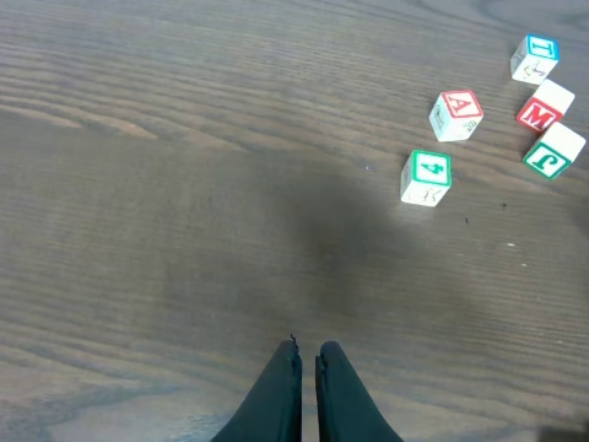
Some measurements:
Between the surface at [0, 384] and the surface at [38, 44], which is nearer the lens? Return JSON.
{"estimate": "surface at [0, 384]"}
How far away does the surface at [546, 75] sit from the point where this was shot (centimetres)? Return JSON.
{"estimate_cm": 39.4}
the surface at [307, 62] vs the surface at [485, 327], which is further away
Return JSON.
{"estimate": "surface at [307, 62]"}
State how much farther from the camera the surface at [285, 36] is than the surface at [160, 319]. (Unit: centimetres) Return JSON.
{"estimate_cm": 13.1}
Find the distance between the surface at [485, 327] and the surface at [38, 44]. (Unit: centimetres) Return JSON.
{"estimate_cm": 44.6}
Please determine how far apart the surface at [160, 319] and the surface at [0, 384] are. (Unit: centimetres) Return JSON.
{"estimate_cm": 9.6}
